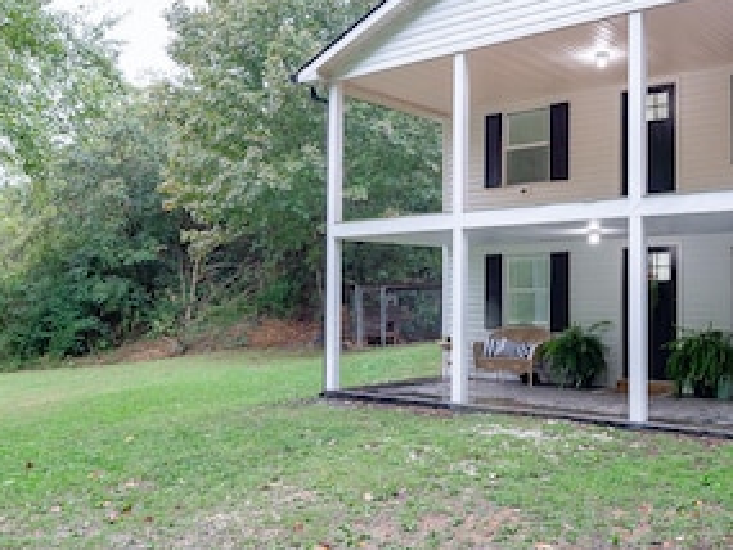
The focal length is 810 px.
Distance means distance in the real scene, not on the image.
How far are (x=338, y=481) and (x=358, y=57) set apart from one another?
6.76 metres

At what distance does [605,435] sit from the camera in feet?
26.6

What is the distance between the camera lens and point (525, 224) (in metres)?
9.60

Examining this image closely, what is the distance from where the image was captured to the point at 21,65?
441 inches

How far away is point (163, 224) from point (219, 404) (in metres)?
14.7

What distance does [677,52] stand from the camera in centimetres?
1000

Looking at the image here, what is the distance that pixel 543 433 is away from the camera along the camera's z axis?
836 centimetres

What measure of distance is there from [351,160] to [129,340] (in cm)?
997

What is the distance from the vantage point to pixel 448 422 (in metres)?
9.10

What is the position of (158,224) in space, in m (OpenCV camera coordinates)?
(-6.33, -1.54, 25.35)

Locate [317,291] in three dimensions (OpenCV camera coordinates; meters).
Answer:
(-1.38, 0.49, 23.93)

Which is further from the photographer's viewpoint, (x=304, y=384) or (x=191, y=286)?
(x=191, y=286)

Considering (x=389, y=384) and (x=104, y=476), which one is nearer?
(x=104, y=476)

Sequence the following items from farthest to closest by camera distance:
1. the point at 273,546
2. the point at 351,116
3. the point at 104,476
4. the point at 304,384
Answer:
the point at 351,116 > the point at 304,384 > the point at 104,476 > the point at 273,546

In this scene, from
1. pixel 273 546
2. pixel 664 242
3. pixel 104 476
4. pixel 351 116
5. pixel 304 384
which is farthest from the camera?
pixel 351 116

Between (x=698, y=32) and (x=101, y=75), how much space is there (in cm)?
884

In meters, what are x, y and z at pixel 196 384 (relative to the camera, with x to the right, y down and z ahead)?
(-3.04, 1.98, 14.93)

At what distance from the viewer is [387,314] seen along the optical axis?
21254 mm

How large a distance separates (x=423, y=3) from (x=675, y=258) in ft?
15.9

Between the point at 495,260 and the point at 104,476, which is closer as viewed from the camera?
the point at 104,476

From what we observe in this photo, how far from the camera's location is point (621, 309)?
11.5 meters

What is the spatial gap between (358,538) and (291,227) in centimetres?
1556

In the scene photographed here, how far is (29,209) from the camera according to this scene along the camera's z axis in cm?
2449
